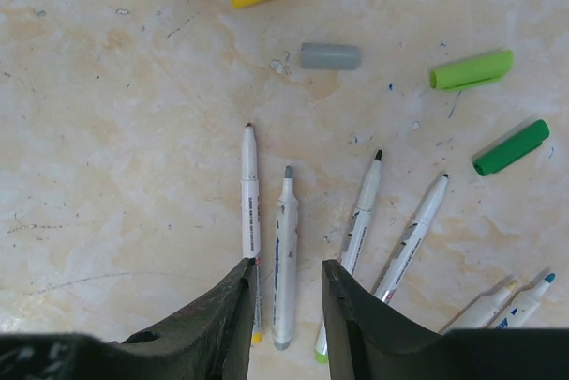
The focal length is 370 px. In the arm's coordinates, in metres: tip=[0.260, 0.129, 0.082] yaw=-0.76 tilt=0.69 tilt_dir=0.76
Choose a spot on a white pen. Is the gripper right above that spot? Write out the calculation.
White pen: at (286, 226)
Going straight down, the gripper lands at: (287, 229)
Error right in the picture ≈ -0.001 m
Error up in the picture ≈ 0.002 m
Picture right, in the arm's axes = (cos(yaw), sin(yaw)) = (cos(-0.76), sin(-0.76)) = (0.725, -0.689)
Picture up, in the arm's axes = (-sin(yaw), cos(yaw)) = (0.689, 0.725)
Move = error right · picture right + error up · picture up = -0.001 · (0.725, -0.689) + 0.002 · (0.689, 0.725) = (0.001, 0.002) m
Target = tip + move = (0.260, 0.129) + (0.001, 0.002) = (0.261, 0.131) m
Length of the move = √(0.001² + 0.002²) = 0.002 m
Lined up (within 0.02 m)? 0.002 < 0.02, so yes
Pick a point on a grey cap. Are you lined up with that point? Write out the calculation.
Grey cap: at (317, 55)
Going straight down, the gripper lands at: (287, 229)
Error right in the picture ≈ 0.015 m
Error up in the picture ≈ 0.093 m
Picture right, in the arm's axes = (cos(yaw), sin(yaw)) = (cos(-0.76), sin(-0.76)) = (0.725, -0.689)
Picture up, in the arm's axes = (-sin(yaw), cos(yaw)) = (0.689, 0.725)
Move = error right · picture right + error up · picture up = 0.015 · (0.725, -0.689) + 0.093 · (0.689, 0.725) = (0.075, 0.057) m
Target = tip + move = (0.260, 0.129) + (0.075, 0.057) = (0.335, 0.186) m
Length of the move = √(0.075² + 0.057²) = 0.094 m
Lined up (within 0.02 m)? 0.094 ≥ 0.02, so no
